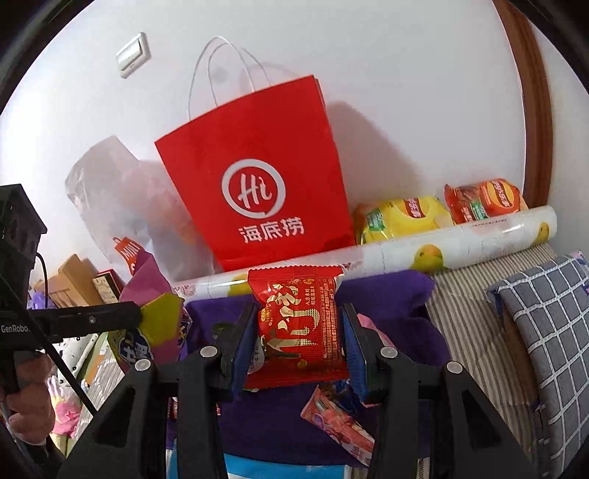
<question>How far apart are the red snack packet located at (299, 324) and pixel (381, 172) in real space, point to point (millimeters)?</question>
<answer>359</answer>
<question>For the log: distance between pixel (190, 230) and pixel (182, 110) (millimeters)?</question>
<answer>233</answer>
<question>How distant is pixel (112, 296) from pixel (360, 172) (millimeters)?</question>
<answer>881</answer>
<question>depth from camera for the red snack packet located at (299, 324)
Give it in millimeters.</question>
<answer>101</answer>
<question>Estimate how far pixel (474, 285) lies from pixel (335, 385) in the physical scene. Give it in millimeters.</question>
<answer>229</answer>
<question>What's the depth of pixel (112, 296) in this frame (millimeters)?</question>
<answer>609</answer>
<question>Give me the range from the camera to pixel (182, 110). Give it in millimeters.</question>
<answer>326</answer>
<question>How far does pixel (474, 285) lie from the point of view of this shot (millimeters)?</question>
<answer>241</answer>
